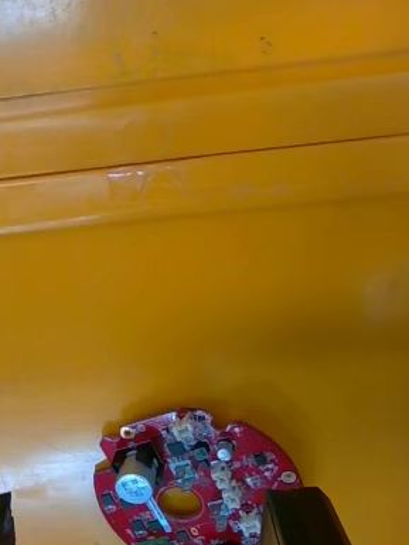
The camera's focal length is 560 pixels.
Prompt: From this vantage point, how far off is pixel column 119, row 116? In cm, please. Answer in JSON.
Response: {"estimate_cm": 13.8}

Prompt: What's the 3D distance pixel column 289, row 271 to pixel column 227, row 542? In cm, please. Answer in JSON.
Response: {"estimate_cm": 12.8}

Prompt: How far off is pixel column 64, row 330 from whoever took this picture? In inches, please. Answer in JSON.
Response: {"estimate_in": 8.9}

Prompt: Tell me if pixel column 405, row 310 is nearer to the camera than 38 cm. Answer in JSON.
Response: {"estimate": true}

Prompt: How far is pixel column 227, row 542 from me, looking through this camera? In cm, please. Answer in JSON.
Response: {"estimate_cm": 25.7}

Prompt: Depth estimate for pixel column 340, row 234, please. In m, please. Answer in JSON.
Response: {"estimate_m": 0.222}

